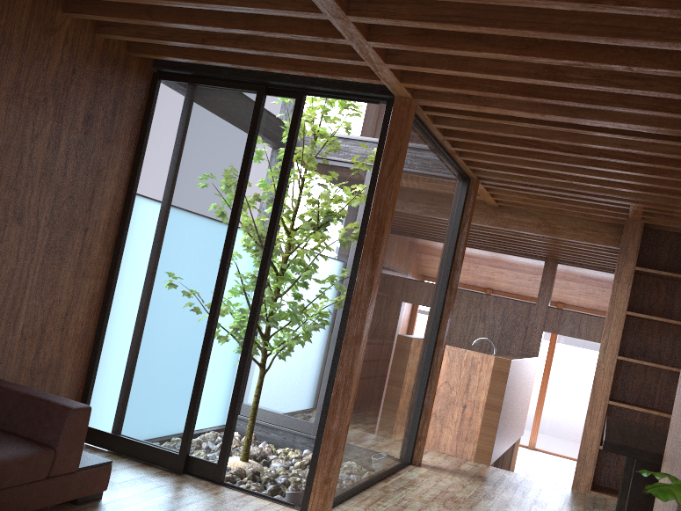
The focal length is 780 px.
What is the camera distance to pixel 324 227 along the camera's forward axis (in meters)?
5.35

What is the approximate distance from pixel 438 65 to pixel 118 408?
2698 mm

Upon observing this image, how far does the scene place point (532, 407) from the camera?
36.5ft

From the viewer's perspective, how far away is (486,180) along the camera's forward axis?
6.12 meters

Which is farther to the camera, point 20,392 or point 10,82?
point 10,82

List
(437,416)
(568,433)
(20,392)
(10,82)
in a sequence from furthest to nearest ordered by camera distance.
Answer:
(568,433)
(437,416)
(10,82)
(20,392)

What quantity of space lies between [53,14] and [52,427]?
6.67 feet

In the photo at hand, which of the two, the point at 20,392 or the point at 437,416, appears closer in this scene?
the point at 20,392

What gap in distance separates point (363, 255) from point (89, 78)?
1.77 metres

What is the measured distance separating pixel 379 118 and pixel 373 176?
2.35 m

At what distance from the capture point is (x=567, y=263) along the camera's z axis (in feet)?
29.7

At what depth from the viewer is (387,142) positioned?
165 inches

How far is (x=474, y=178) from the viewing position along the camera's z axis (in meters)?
6.11

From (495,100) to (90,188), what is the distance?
228 cm

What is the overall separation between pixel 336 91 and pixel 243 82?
60 cm

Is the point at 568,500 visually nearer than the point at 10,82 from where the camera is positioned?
No

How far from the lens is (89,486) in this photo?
11.7 feet

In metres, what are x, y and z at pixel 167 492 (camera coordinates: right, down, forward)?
(-0.90, 1.23, 4.02)

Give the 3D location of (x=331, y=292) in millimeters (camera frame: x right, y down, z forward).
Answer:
(-73, 307, 6457)

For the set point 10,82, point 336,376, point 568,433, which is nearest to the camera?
point 10,82

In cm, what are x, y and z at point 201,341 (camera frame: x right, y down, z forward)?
(-80, 49, 447)

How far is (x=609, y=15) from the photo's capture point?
9.24 ft

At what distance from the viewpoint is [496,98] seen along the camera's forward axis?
159 inches
